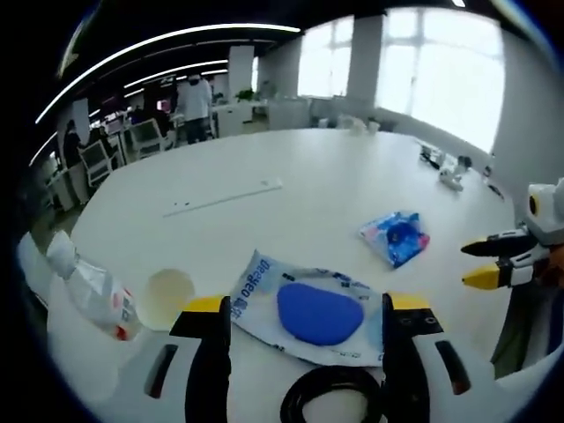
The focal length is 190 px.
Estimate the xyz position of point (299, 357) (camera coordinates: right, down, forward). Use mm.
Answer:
(-2, 149, 160)

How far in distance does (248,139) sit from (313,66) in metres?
3.536

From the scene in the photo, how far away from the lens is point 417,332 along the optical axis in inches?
2.40

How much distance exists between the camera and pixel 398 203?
43.3 cm

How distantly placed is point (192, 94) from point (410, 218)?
262.3 cm

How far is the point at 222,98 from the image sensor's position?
3897mm

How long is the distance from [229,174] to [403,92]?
7.961 feet

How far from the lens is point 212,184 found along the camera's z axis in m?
0.446

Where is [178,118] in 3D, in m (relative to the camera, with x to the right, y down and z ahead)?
(-1.767, -1.431, 1.990)

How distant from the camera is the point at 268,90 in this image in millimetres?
4592

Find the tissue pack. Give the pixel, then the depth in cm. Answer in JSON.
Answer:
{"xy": [396, 235], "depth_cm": 31.2}

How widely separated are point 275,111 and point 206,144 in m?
1.225

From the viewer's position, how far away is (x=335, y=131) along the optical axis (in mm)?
1012

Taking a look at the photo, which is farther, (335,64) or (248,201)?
(335,64)

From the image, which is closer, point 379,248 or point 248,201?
point 379,248

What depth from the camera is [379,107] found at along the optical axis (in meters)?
2.122

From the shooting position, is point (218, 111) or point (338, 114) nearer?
point (338, 114)

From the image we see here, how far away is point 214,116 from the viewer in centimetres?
232.0
